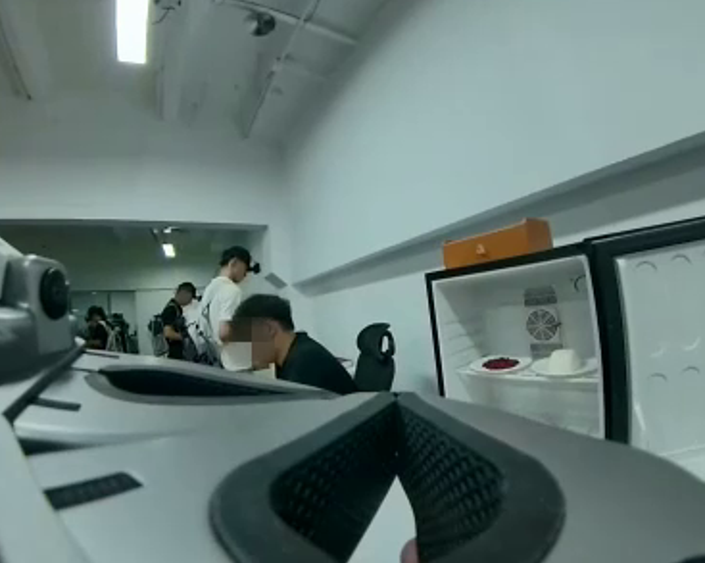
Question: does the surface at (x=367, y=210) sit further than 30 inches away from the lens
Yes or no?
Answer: yes

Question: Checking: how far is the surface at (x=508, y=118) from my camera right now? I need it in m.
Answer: 0.896 meters

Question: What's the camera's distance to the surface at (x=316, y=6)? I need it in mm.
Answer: 1464 millimeters

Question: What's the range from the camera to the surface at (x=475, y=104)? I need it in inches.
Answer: 40.1 inches

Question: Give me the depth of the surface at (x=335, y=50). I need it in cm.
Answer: 193.3 centimeters

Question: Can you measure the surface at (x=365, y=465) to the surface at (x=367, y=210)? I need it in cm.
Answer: 173.9 centimeters

